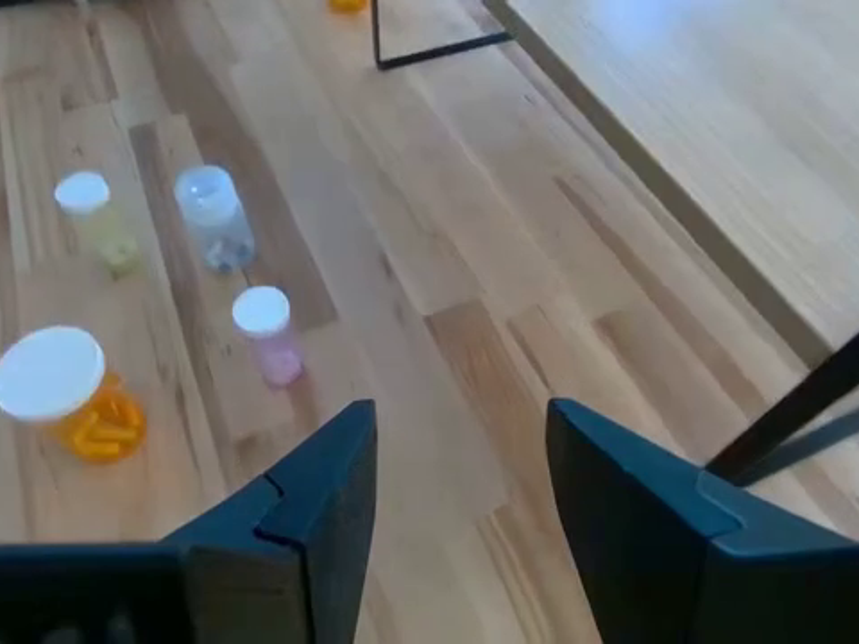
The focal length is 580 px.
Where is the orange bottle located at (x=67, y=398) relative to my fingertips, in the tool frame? 159 millimetres to the left; 59 millimetres down; 122 millimetres forward.
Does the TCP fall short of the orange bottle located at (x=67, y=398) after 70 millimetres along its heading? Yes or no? Yes.
